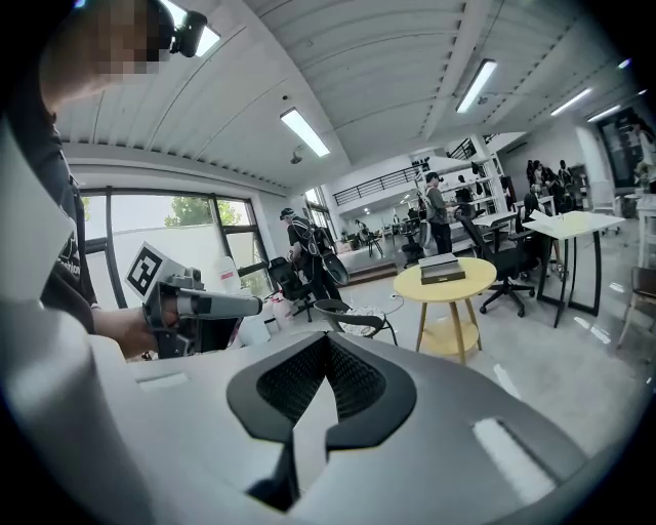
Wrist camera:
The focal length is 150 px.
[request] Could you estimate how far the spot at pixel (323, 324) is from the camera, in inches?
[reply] 82.6 in.
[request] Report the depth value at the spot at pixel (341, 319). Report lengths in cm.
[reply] 94.1 cm.
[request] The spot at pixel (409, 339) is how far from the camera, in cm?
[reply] 130.4 cm.
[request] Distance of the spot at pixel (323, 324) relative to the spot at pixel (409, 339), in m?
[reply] 1.180 m.
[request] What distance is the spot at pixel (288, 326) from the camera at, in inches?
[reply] 90.6 in.
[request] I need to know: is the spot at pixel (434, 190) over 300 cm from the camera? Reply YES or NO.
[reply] NO.
